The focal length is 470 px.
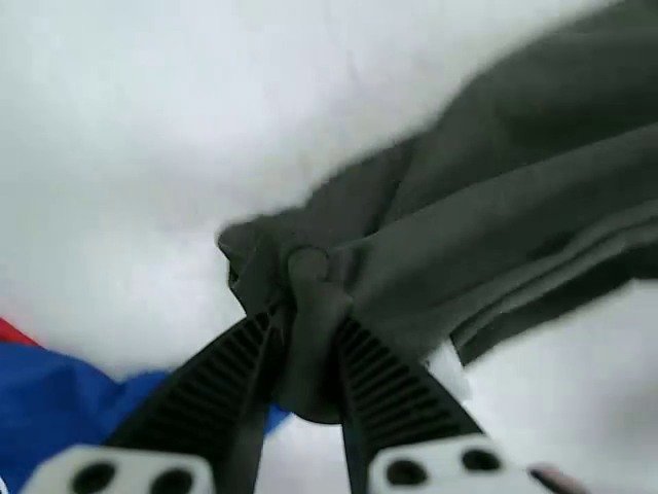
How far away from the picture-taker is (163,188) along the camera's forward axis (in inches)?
8.68

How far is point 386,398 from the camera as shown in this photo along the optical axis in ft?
0.303

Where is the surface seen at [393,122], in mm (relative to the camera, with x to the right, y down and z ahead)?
(33, -52, 206)

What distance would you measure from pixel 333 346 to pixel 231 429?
0.037m

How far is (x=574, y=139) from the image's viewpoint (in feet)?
0.640

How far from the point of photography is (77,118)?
211mm

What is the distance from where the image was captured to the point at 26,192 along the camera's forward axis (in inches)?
8.84

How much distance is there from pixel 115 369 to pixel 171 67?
165 mm

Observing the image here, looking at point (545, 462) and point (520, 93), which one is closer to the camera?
point (520, 93)

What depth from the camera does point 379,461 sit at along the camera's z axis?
0.242 ft

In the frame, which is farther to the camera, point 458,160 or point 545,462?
point 545,462

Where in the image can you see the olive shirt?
(494, 206)

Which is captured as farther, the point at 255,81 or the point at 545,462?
the point at 545,462

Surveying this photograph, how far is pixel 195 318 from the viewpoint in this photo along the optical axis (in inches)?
9.71

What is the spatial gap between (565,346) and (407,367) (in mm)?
182

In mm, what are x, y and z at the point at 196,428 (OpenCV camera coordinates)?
(-22, 34, 85)

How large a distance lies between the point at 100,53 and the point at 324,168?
0.108 m

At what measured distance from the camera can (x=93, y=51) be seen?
7.90 inches
